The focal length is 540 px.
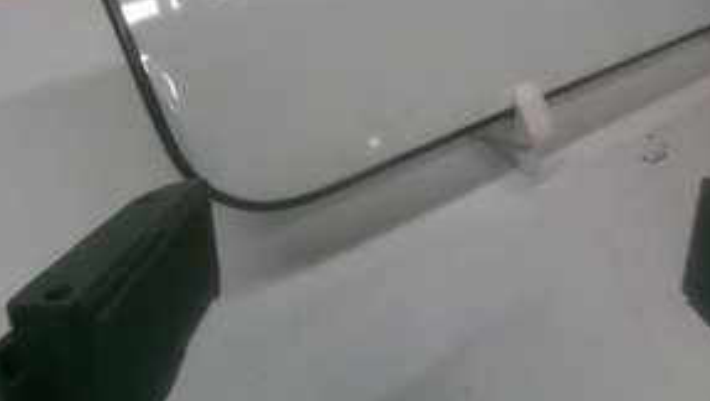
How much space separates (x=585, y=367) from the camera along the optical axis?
15.3 centimetres

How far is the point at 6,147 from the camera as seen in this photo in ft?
0.743

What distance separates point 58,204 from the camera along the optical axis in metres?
0.205

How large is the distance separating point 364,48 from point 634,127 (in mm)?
132

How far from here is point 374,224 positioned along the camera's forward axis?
19.1 centimetres

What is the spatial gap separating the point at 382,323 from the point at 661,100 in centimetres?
17.3

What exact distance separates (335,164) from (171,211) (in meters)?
0.090

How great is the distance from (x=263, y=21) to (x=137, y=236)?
0.102 meters

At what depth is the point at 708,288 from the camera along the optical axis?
0.086 meters

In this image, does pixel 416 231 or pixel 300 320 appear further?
pixel 416 231

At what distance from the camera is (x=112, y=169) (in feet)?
0.712

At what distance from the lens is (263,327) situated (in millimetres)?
166

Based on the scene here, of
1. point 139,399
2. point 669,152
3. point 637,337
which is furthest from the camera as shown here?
point 669,152

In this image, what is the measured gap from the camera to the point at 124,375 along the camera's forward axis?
0.068 m

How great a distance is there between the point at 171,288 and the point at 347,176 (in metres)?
0.096

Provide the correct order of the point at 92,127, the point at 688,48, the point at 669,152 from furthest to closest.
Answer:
the point at 688,48 > the point at 92,127 > the point at 669,152

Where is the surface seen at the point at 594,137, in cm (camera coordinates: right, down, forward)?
(10.2, -2.7, 21.9)

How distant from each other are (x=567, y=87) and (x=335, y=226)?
105mm

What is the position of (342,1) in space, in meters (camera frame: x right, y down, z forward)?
(-0.004, -0.063, 0.167)

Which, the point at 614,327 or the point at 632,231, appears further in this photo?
the point at 632,231

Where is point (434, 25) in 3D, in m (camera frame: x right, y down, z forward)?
(0.027, -0.060, 0.179)

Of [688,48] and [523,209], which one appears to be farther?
[688,48]

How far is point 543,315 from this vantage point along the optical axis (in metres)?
0.165
